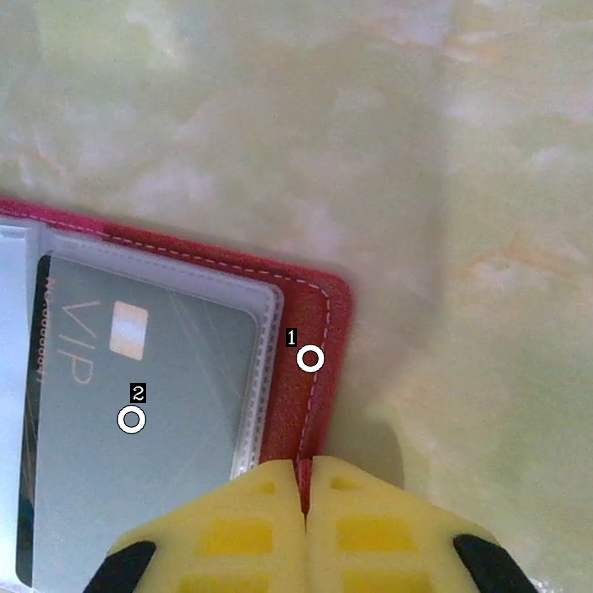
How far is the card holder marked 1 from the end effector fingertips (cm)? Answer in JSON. {"estimate_cm": 2.5}
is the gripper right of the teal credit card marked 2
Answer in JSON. {"estimate": true}
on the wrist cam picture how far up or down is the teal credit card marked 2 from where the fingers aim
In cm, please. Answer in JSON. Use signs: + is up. {"up_cm": 0.2}
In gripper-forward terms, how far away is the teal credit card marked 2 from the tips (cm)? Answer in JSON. {"estimate_cm": 1.7}
